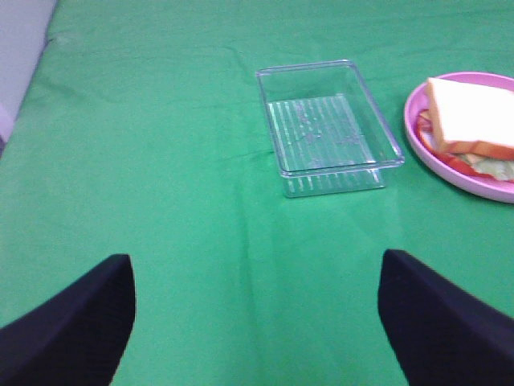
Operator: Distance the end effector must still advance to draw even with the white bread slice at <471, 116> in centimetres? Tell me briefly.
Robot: I'd say 34cm.
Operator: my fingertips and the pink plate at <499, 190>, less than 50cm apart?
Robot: Yes.
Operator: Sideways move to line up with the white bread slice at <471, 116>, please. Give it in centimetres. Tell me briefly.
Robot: 25cm to the right, approximately.
